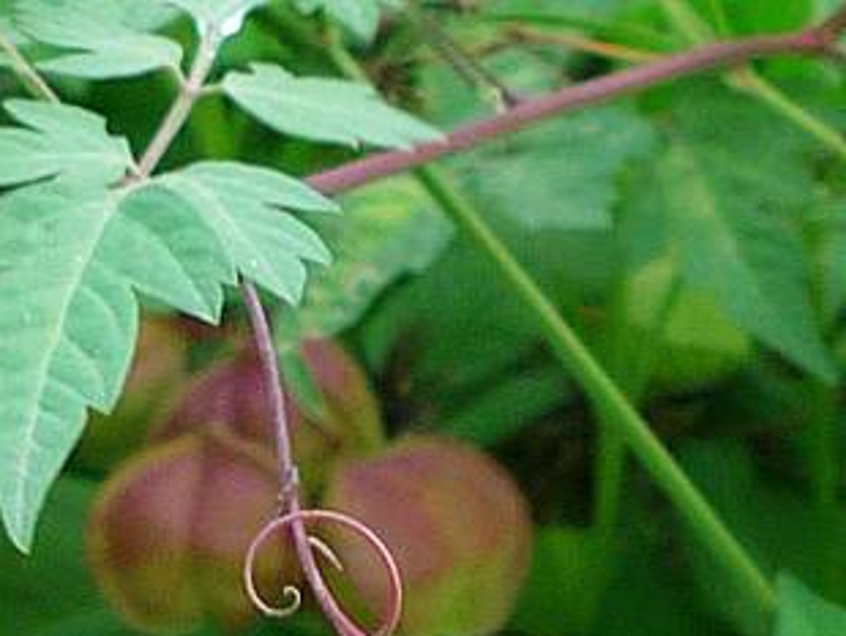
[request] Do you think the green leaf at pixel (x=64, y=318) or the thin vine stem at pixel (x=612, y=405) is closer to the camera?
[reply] green leaf
